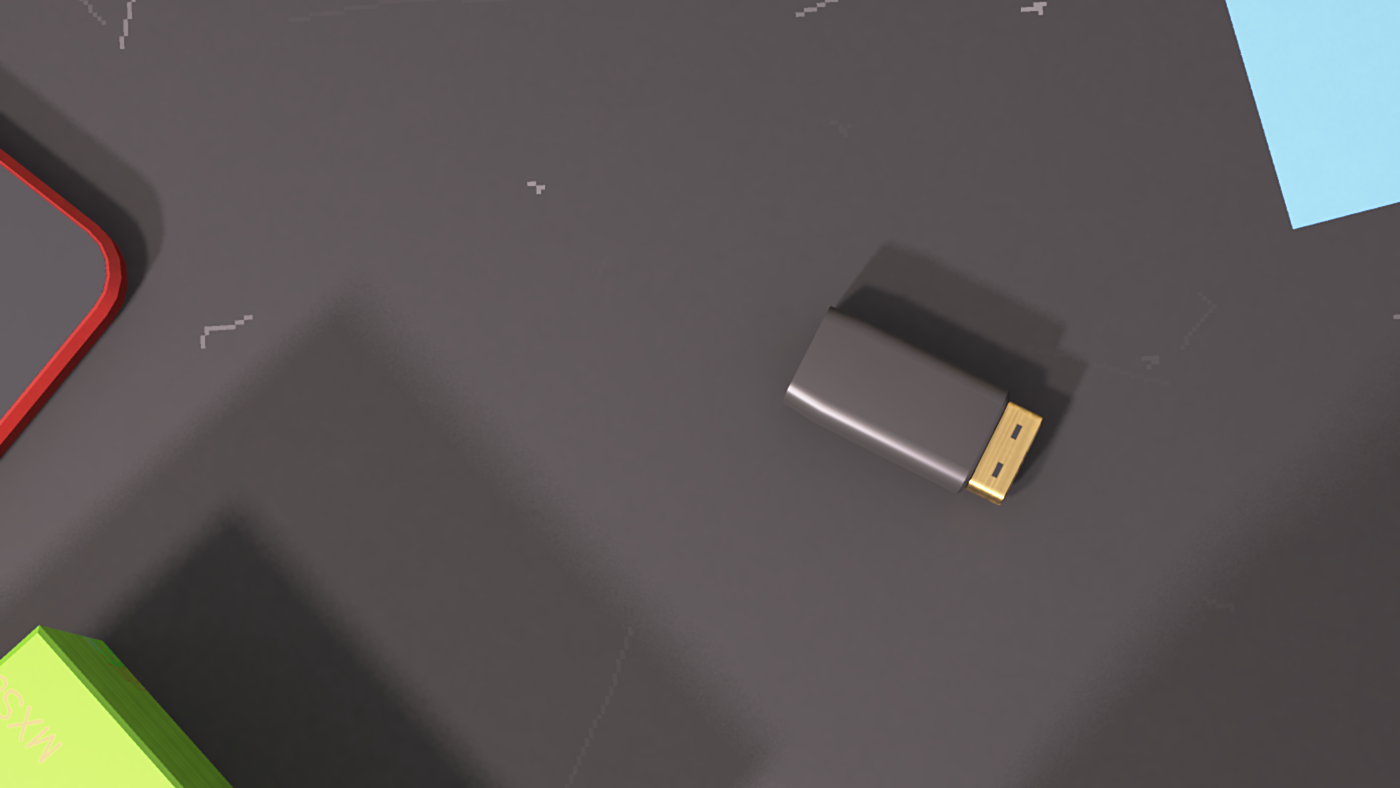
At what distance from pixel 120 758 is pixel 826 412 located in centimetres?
11.7

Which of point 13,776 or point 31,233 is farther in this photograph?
point 31,233

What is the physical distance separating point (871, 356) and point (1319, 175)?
79 millimetres

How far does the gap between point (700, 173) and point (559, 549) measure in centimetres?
6.3

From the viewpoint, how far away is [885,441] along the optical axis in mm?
429

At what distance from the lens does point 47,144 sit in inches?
17.54

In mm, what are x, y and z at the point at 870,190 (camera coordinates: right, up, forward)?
(27, 32, 445)

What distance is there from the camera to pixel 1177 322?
44.2 cm

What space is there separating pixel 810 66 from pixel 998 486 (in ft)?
0.243

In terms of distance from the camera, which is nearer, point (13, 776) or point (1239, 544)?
point (13, 776)

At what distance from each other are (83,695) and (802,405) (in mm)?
116

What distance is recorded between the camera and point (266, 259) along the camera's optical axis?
443mm

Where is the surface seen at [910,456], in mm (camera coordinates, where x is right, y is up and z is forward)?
(32, -10, 429)

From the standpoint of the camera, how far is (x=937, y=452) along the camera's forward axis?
16.85 inches

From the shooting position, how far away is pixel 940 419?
1.407 feet

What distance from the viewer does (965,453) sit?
1.404ft

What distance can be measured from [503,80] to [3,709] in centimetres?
12.8

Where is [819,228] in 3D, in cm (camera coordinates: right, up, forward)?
(1.9, 2.6, 44.4)

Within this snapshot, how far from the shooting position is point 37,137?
17.55 inches

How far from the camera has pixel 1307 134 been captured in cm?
44.6
